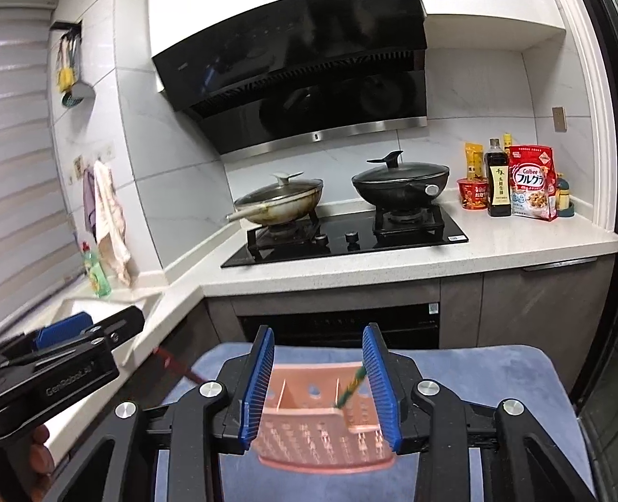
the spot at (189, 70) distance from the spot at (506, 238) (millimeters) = 1132
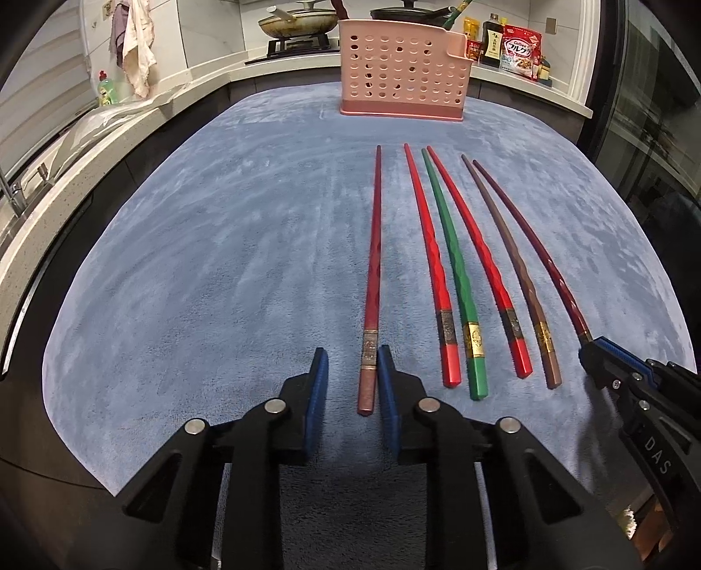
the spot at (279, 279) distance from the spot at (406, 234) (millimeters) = 86
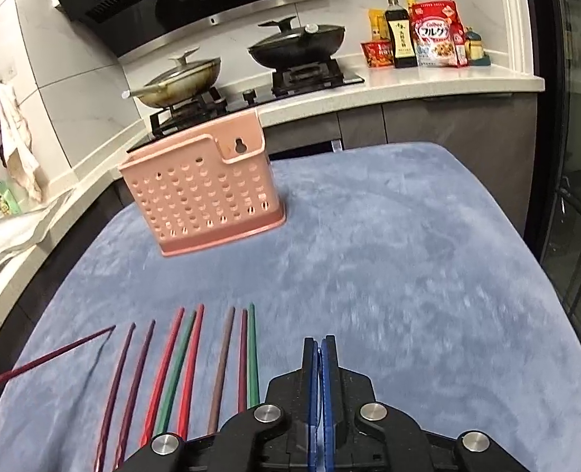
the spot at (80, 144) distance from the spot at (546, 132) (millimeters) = 1532
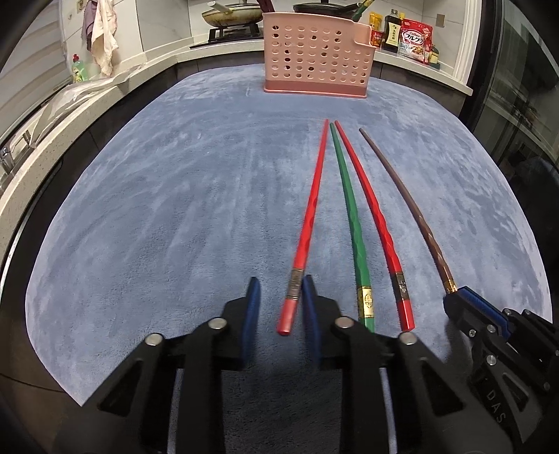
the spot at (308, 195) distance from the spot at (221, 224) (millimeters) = 71
